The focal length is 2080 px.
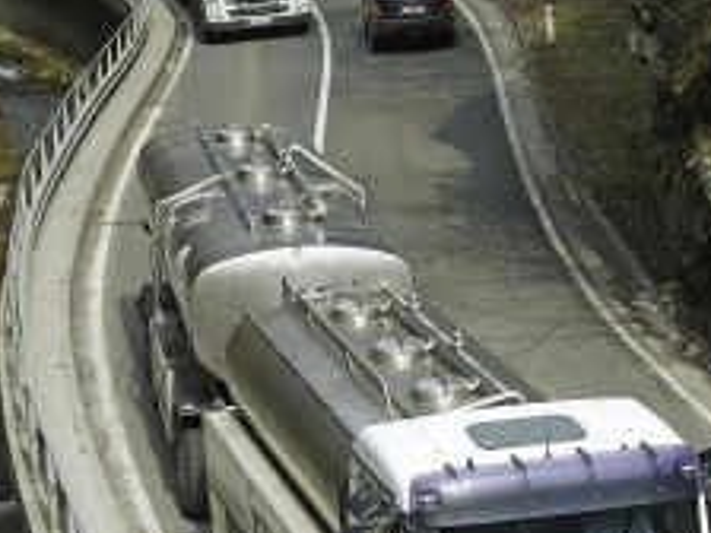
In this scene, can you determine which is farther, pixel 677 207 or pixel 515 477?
pixel 677 207

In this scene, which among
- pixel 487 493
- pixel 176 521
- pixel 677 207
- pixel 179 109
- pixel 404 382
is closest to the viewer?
pixel 487 493

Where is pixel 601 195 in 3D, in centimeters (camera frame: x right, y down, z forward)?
(384, -112, 3223)

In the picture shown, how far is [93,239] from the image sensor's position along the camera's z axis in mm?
31027

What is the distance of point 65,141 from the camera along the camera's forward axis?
3517 cm

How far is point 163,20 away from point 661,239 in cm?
1988

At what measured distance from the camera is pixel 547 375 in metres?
24.4

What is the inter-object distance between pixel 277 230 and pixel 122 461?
3.63m

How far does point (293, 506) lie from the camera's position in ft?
51.5

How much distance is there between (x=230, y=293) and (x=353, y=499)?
588cm

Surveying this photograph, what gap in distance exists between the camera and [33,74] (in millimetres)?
58644

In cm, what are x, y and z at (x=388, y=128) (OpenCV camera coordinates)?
(59, -245, 3678)

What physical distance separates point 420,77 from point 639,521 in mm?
28197

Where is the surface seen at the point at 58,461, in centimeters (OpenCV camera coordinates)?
(-309, 204, 2201)

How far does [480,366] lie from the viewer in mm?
16107

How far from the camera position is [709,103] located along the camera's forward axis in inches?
1009

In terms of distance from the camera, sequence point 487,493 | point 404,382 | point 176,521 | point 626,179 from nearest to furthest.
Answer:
point 487,493 → point 404,382 → point 176,521 → point 626,179

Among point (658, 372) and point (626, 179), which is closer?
point (658, 372)

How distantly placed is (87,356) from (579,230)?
824cm

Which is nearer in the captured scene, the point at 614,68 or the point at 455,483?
the point at 455,483

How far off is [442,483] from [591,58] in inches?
1122

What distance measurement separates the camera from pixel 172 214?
900 inches

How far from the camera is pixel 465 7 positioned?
46.9m
